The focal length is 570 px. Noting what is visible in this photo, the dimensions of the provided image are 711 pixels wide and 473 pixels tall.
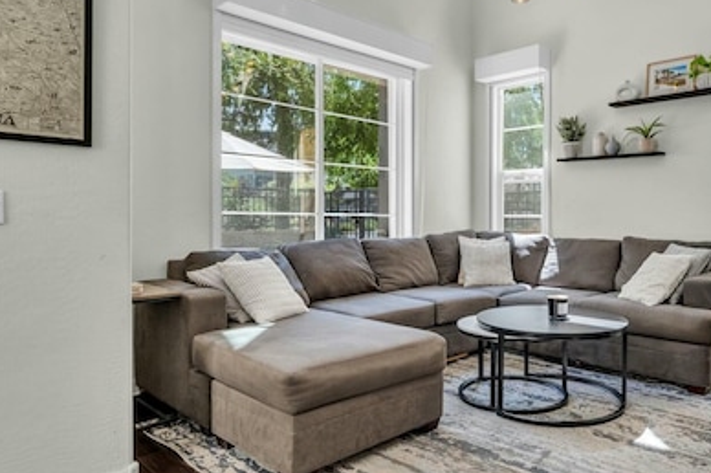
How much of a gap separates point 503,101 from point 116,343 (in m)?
4.32

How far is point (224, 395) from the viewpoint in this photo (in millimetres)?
2715

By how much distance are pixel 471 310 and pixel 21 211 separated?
2870mm

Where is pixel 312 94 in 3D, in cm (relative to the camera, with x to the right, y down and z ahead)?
(-32, -115, 465)

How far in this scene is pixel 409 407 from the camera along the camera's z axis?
2.67 metres

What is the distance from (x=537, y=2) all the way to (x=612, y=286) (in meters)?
2.74

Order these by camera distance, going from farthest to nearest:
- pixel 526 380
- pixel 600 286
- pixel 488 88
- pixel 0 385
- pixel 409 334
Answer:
pixel 488 88 > pixel 600 286 > pixel 526 380 > pixel 409 334 > pixel 0 385

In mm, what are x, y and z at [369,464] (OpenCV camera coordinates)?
(74, 987, 2509)

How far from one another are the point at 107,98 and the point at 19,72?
30cm

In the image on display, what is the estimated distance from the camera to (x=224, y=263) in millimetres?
3459

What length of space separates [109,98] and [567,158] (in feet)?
12.1

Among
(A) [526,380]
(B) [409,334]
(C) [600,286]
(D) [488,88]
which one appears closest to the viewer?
(B) [409,334]

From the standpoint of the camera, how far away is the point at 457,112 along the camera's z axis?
5590mm

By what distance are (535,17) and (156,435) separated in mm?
4531

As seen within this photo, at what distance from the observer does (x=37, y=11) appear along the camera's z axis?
2.24 meters

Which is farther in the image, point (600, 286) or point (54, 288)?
point (600, 286)

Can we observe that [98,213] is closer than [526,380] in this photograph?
Yes

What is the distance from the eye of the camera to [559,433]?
2699mm

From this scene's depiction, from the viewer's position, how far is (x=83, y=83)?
2.35 meters

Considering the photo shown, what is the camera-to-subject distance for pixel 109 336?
97.2 inches

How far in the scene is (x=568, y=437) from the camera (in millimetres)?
2651

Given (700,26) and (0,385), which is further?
(700,26)

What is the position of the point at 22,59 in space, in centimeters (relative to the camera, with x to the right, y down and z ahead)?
(-116, -63, 222)
